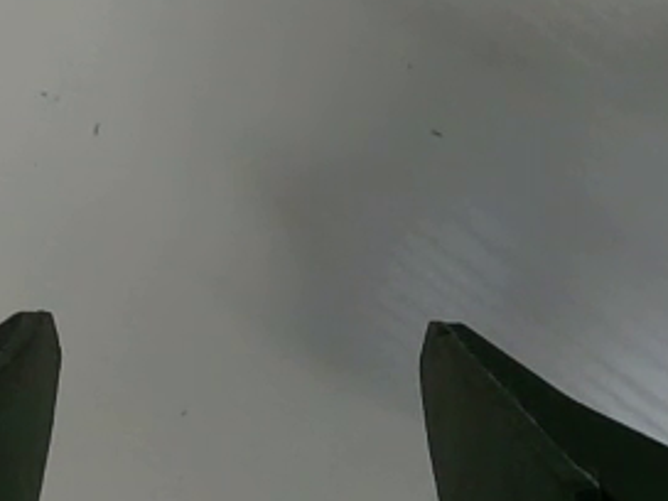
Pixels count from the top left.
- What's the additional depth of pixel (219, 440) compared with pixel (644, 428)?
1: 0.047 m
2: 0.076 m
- 1: 0.047 m
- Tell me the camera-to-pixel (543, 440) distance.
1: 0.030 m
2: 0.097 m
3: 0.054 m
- 2: 0.097 m
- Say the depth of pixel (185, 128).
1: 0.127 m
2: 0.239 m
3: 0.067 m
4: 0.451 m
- 2: 0.239 m
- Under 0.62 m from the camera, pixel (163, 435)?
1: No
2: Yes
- 2: Yes
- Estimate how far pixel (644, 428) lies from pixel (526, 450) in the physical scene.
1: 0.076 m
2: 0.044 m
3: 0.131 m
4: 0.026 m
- 3: 0.131 m
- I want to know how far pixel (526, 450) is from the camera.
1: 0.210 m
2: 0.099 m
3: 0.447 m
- 2: 0.099 m
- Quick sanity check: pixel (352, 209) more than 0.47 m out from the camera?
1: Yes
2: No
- 2: No
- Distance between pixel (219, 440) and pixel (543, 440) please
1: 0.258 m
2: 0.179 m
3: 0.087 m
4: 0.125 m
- 2: 0.179 m
